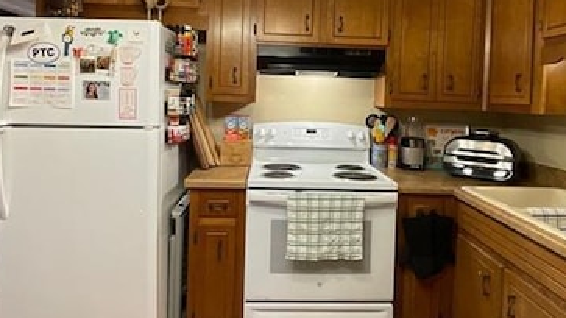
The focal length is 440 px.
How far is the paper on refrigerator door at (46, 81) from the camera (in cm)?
199.2
